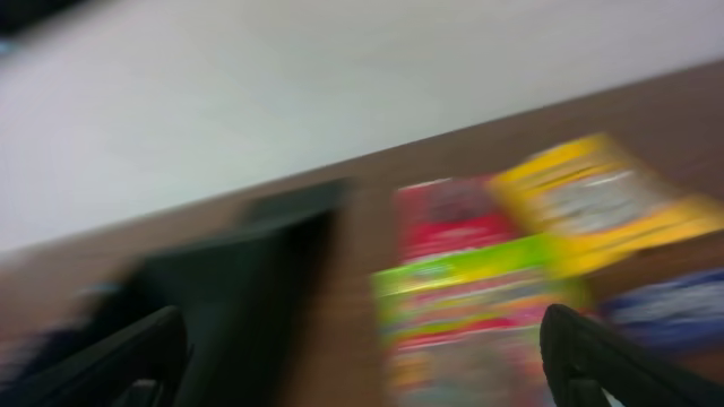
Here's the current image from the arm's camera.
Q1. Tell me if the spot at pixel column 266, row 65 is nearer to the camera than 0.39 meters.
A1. Nope

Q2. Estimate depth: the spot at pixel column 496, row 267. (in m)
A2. Approx. 0.293 meters

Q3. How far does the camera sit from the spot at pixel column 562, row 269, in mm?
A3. Approx. 277 millimeters

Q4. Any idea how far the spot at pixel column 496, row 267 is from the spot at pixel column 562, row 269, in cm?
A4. Approx. 4.8 centimeters

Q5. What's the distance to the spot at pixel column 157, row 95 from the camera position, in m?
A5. Approx. 0.652 meters

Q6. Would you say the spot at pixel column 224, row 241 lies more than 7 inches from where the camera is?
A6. Yep

